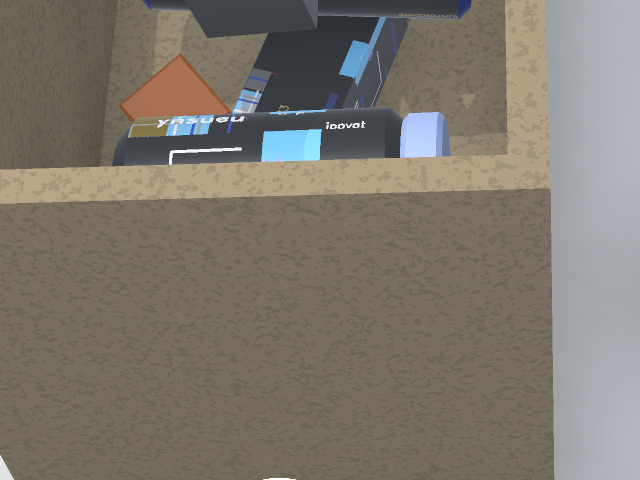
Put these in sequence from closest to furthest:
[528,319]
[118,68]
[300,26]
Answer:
1. [528,319]
2. [300,26]
3. [118,68]

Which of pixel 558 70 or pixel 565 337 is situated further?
pixel 558 70

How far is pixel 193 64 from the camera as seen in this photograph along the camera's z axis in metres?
0.870

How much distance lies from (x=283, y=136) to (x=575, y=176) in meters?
0.161

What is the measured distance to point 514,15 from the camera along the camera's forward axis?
0.593 m

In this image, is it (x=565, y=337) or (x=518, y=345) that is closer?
(x=518, y=345)

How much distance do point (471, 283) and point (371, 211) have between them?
0.165ft

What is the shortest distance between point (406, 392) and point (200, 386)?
7.0 centimetres

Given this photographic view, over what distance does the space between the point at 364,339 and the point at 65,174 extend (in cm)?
11.8

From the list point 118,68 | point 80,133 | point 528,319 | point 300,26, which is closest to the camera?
point 528,319

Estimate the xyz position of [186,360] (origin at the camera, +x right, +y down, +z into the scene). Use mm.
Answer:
(-44, 40, 656)

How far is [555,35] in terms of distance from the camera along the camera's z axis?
86.1 cm

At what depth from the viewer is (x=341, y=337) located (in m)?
0.639

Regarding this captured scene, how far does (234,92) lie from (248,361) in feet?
0.753

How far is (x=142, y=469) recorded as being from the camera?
2.395ft

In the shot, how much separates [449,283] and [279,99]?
215mm

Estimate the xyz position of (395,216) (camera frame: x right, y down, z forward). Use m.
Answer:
(0.022, -0.007, 0.576)

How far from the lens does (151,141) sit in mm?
721

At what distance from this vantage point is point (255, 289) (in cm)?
61.5

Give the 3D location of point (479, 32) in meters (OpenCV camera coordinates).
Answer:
(0.069, -0.090, 0.863)

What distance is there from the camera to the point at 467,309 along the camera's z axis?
62.1 cm

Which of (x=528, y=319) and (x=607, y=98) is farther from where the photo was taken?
(x=607, y=98)

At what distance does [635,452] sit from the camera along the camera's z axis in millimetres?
755
